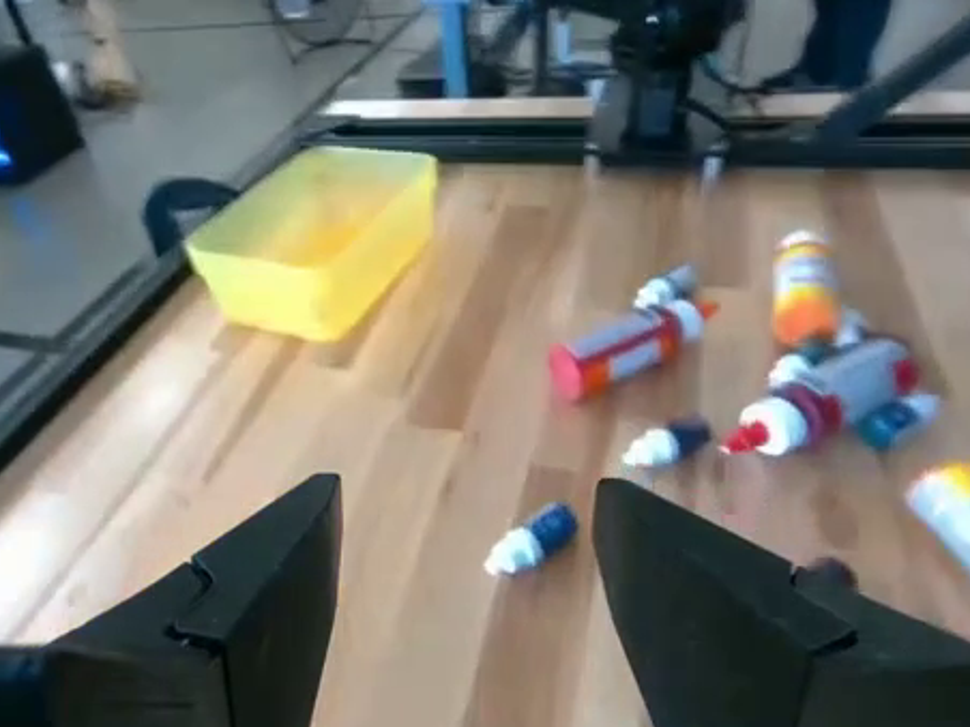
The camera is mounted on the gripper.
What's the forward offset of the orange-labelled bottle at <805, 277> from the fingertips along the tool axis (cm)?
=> Looks like 34.3 cm.
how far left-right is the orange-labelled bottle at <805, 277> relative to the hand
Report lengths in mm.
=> 236 mm right, more or less.
